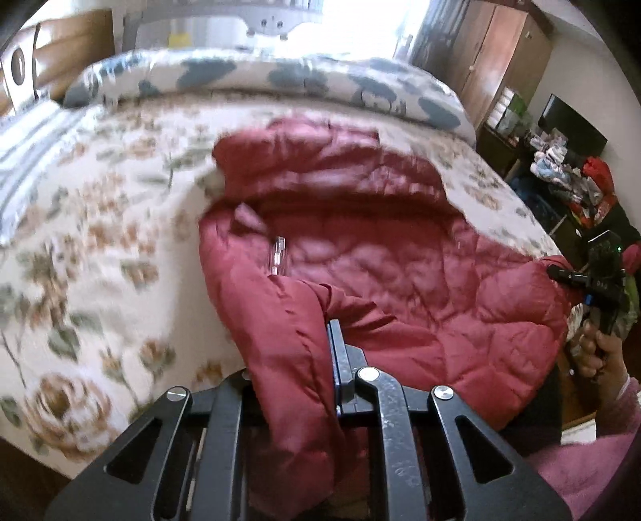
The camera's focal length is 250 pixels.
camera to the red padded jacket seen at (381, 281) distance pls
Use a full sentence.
The red padded jacket seen at (381, 281) has a depth from the camera of 10.5 inches.
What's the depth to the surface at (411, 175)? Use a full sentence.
The depth of the surface at (411, 175) is 14.7 inches.
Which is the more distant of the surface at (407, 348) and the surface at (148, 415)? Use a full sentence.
Comparing the surface at (407, 348) with the surface at (148, 415), the object at greater depth is the surface at (407, 348).
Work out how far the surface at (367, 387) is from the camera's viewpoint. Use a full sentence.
From the viewpoint of this photo, the surface at (367, 387) is 2.9 inches away.
